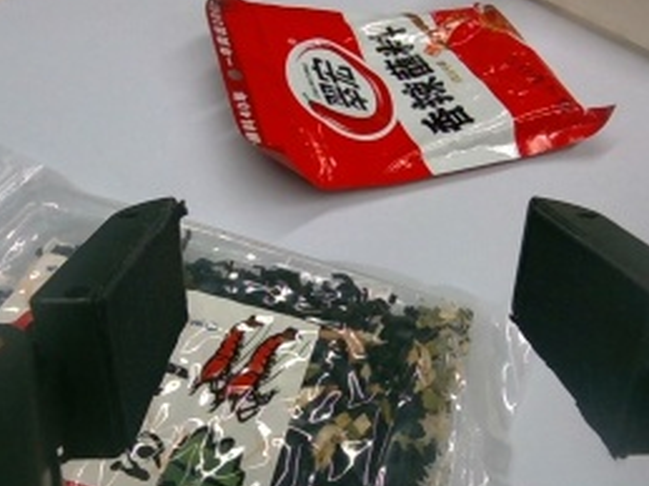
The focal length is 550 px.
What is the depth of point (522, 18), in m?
0.408
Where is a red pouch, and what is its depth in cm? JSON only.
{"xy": [397, 98], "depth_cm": 32.9}
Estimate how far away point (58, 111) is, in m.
0.304
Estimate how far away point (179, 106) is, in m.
0.316
